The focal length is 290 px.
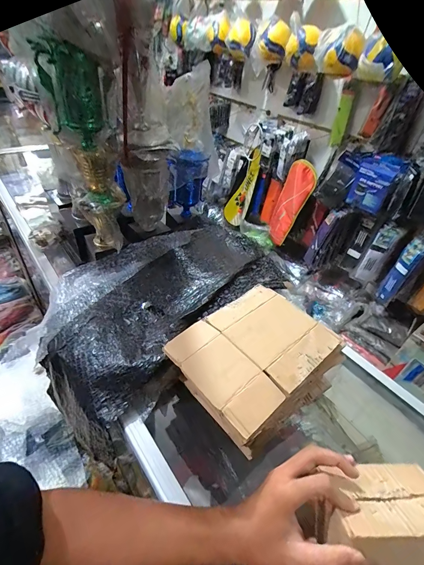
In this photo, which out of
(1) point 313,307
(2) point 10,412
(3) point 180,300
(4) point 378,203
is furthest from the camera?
(1) point 313,307

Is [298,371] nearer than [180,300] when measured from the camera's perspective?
Yes

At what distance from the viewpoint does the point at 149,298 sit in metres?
0.559

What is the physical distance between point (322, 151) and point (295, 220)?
46.6 cm

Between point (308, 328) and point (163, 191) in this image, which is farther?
point (163, 191)

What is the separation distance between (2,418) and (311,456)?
94.8 cm

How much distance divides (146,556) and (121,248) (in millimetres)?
485

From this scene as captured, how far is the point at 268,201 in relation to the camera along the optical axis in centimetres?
217.8

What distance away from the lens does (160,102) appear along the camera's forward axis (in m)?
0.618

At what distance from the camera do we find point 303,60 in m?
1.592

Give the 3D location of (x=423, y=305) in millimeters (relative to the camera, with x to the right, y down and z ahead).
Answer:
(1151, 126, 1580)

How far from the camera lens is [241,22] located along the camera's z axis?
6.418 ft

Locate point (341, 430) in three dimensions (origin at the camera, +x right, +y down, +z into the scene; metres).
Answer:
(0.293, 0.336, 0.659)

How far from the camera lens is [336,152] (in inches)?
67.61

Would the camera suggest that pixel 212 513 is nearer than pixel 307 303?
Yes

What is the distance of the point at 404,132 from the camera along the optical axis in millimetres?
1510

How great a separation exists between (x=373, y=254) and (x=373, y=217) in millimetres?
215

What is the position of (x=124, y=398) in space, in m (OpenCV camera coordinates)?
(-0.136, 0.180, 0.449)

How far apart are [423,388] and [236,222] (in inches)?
64.79

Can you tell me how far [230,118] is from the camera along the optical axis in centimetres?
238.2

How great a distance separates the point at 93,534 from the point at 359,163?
1.802m

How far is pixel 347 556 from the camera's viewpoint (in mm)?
275

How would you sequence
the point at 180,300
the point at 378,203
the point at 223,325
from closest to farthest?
the point at 223,325, the point at 180,300, the point at 378,203
